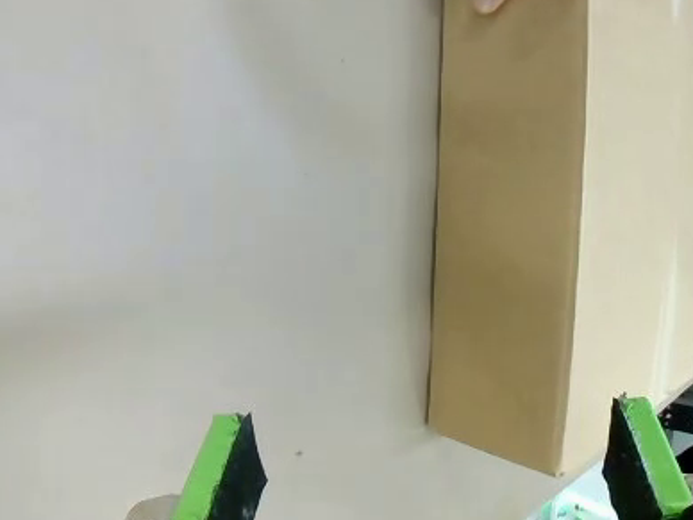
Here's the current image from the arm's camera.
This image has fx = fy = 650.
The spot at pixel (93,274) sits 26 centimetres from the camera.
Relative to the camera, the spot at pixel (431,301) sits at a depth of 41 centimetres.
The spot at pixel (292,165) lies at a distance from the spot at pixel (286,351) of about 10 centimetres.
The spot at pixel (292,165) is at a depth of 32 centimetres.
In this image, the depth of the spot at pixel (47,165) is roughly 24 centimetres.
